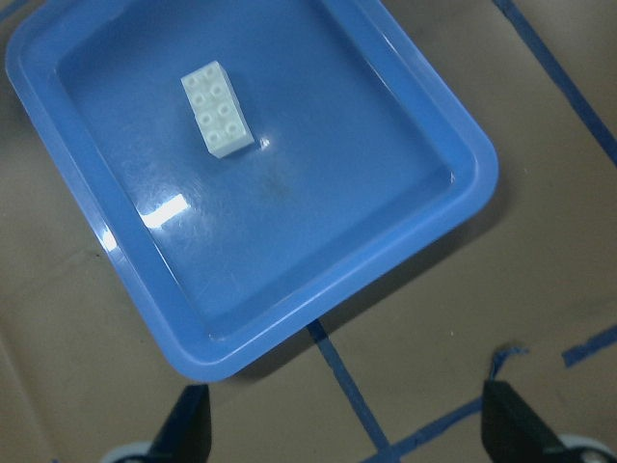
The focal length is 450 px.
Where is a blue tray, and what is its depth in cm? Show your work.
Pixel: (232, 250)
Opposite edges: (89, 221), (392, 20)
Span in pixels = sqrt((392 - 89)^2 + (221 - 20)^2) = 364 px
Physical span ≈ 25.9 cm
Distance = focal length * physical span / span in pixels = 450 * 25.9 / 364 = 32.0 cm
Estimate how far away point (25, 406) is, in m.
0.358
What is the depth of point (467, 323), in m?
0.305
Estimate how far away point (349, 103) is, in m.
0.332
